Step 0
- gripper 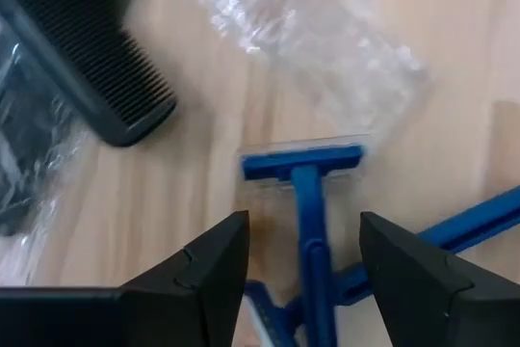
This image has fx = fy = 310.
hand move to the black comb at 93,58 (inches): 3 to the left; 2 up; 0 forward
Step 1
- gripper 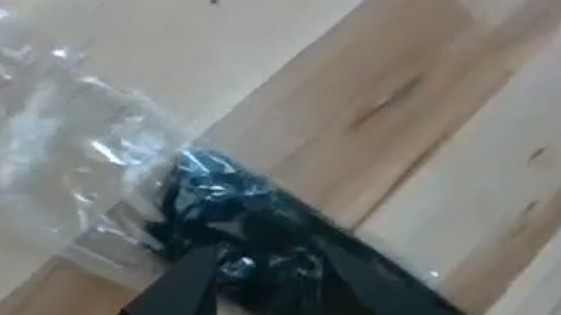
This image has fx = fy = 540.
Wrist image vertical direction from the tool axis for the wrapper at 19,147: up
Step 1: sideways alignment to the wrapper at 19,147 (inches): 2 to the left
